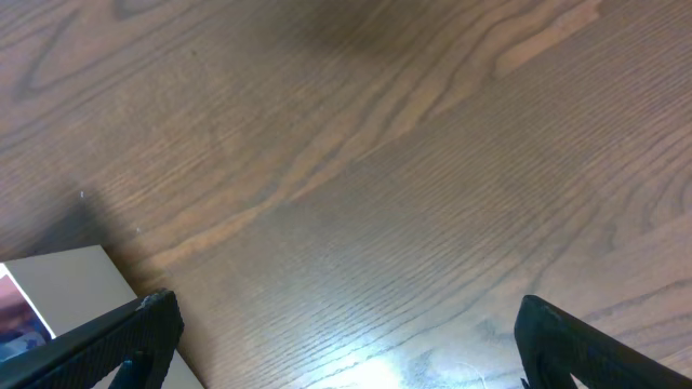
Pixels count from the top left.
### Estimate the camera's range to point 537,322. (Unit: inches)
Approx. 3.3 inches

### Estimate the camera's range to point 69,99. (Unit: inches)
Approx. 14.1 inches

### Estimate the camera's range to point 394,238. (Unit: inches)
Approx. 12.7 inches

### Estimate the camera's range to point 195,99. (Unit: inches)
Approx. 13.5 inches

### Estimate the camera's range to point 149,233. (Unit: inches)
Approx. 13.7 inches

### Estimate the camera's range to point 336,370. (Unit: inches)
Approx. 12.9 inches

